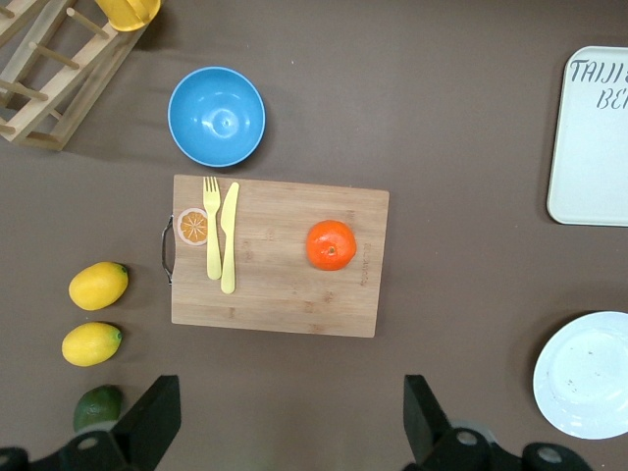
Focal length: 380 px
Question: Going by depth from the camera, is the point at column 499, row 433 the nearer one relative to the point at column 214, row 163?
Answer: Nope

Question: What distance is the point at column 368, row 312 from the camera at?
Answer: 61.2 cm

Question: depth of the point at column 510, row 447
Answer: 66.5 cm

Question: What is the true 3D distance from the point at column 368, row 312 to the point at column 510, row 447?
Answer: 36.5 cm

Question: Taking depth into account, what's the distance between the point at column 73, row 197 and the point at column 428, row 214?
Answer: 55.9 cm

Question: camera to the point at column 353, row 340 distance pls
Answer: 63.2 cm

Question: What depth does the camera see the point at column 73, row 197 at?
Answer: 59.1 cm

